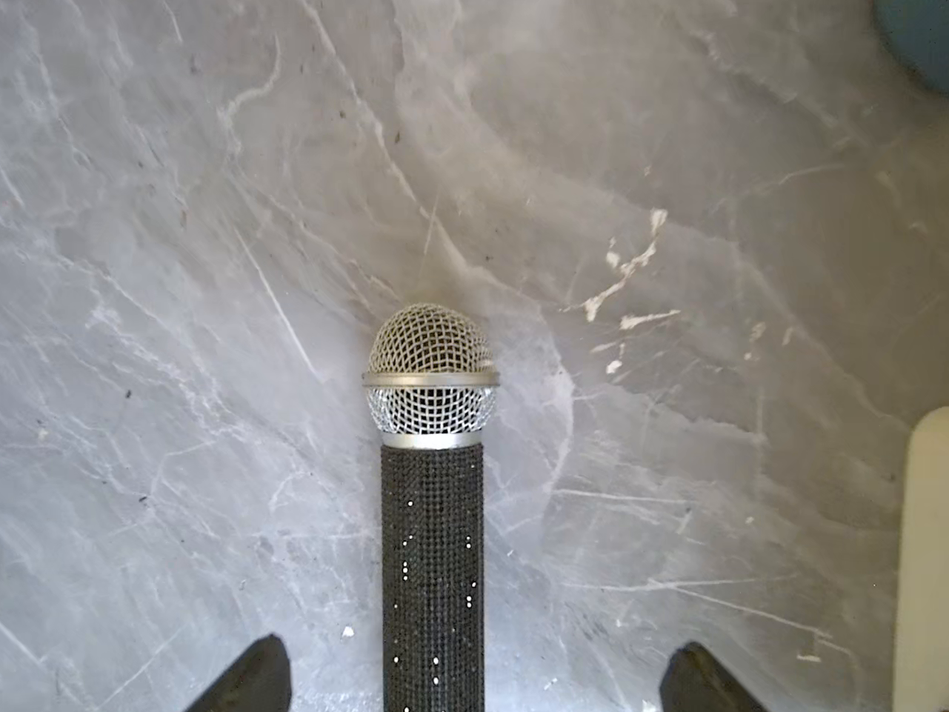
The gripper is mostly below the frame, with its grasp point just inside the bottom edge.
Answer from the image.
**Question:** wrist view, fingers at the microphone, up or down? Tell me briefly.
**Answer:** Direction: up.

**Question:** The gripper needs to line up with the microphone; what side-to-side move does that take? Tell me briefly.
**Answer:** Should be 12 millimetres to the left.

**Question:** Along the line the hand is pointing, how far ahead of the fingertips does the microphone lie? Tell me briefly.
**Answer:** Still 86 millimetres.

